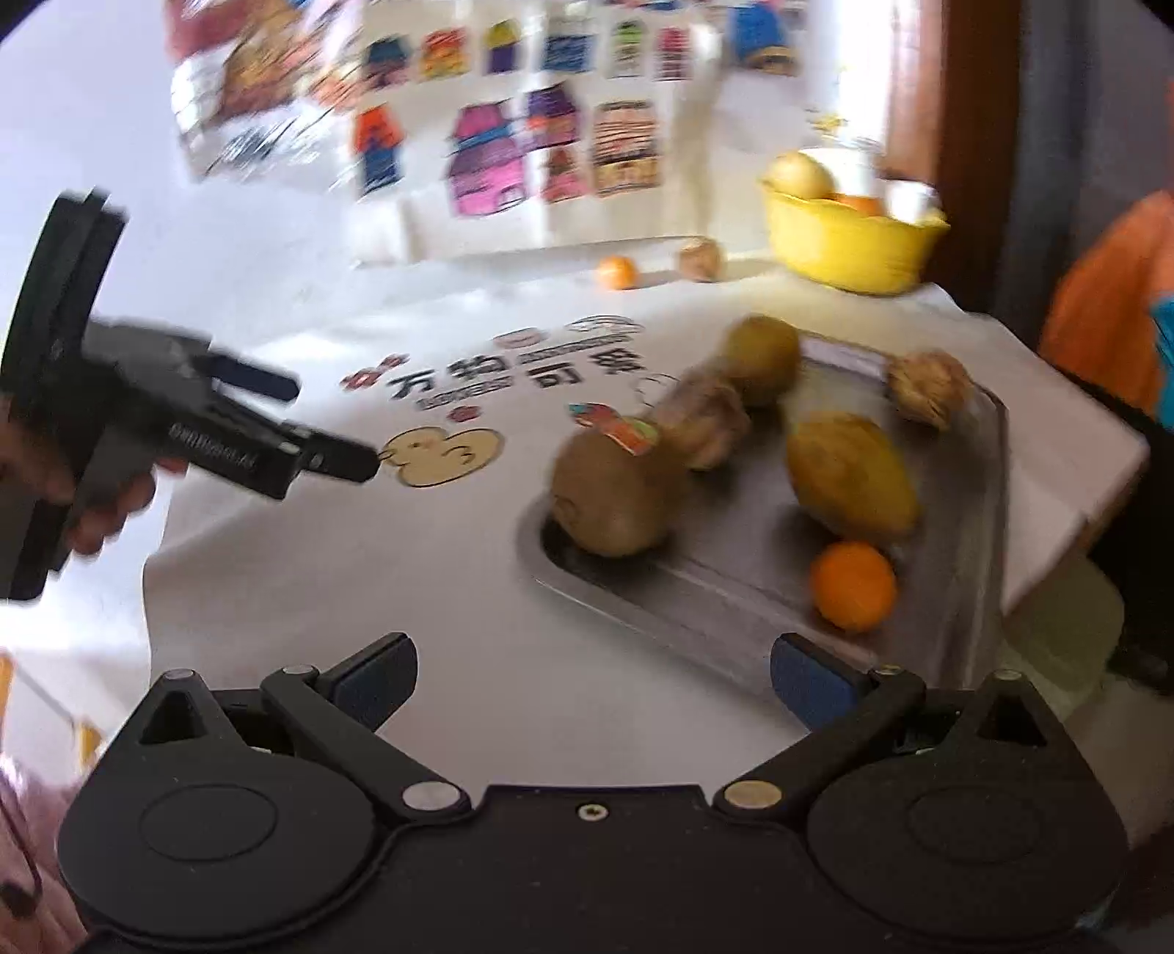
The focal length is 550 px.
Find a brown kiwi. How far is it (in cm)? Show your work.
Location: (617, 501)
Endpoints: (551, 487), (683, 502)
Span in pixels = sqrt((683 - 551)^2 + (502 - 487)^2) = 133 px
Physical span ≈ 5.4 cm
Distance from the camera = focal length * physical span / span in pixels = 550 * 5.4 / 133 = 22.3 cm
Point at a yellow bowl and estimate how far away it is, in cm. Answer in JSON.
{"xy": [850, 249], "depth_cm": 44.1}
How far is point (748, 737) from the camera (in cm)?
16.9
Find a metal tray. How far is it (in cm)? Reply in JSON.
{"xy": [723, 588], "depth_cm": 22.2}
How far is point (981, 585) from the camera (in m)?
0.19
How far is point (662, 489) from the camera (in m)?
0.22
